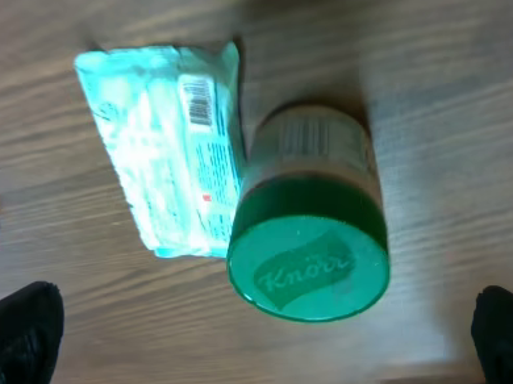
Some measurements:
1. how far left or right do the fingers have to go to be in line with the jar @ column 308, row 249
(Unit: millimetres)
right by 14 millimetres
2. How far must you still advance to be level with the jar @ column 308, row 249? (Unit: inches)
2.3 inches
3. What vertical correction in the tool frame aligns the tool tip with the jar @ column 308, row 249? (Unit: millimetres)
down by 30 millimetres
